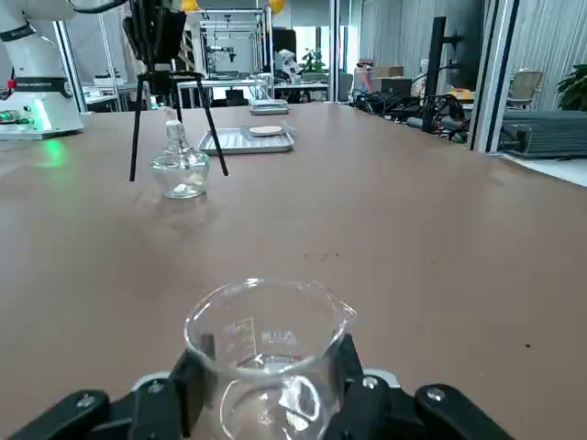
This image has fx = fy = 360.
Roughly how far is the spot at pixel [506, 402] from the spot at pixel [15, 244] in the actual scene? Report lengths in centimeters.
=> 43 cm
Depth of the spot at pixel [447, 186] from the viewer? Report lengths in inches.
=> 20 in
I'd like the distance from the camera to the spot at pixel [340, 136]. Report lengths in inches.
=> 35 in
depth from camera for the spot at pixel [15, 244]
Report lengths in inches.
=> 14 in
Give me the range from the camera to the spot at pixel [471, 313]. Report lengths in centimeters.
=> 24 cm
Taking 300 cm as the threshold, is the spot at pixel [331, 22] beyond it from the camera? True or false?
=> false
